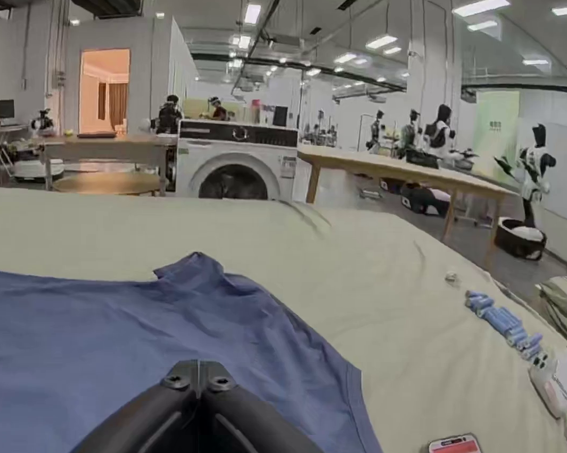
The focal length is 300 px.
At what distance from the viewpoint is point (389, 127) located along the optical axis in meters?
6.580

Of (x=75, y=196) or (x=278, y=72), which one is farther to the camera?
(x=278, y=72)

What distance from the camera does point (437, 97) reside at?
18.910 feet

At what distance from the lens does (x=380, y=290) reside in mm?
574

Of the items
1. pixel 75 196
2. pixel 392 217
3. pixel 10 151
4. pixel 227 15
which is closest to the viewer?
pixel 75 196

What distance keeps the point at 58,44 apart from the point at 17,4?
4.291 ft

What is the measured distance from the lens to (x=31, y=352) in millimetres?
243

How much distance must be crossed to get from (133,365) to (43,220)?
1.926ft

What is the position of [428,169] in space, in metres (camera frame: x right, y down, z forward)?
(0.959, -0.360, 1.853)

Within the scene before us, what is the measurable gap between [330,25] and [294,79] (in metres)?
2.493

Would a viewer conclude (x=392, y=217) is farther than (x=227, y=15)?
No

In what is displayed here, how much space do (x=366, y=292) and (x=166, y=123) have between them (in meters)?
2.569

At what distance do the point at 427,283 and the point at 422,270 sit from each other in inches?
2.71

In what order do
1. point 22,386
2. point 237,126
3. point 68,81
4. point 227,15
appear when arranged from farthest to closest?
point 227,15, point 68,81, point 237,126, point 22,386

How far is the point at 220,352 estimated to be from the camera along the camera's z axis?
0.340m

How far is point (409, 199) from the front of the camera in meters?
4.164

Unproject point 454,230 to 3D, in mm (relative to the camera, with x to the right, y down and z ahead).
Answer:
(2248, 42, 3618)

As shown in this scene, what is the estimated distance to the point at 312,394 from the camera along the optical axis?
309mm

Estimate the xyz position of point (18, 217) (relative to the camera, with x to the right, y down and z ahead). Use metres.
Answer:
(-0.712, -0.030, 0.601)

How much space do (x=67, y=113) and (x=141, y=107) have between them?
5.503ft

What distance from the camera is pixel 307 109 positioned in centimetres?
749.1

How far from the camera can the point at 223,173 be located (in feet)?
4.757

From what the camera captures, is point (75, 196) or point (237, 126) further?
point (237, 126)
